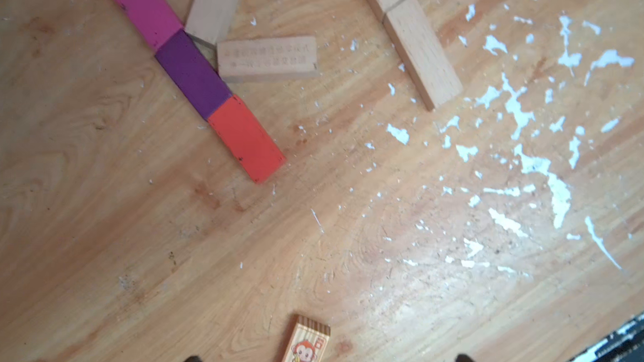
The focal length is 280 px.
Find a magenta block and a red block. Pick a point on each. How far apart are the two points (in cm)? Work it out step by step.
Magenta block: pixel (157, 21), depth ≈ 21.1 cm
Red block: pixel (244, 135), depth ≈ 21.5 cm
Offset in the image plane ≈ 10.3 cm
Depth offset = 21.5 − 21.1 = 0.4 cm
Distance = √(offset in the image plane² + depth offset²) = √(10.3² + 0.4²) = 10.3 cm
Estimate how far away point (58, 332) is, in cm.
24.6
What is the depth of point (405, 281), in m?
0.234
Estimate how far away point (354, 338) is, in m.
0.239
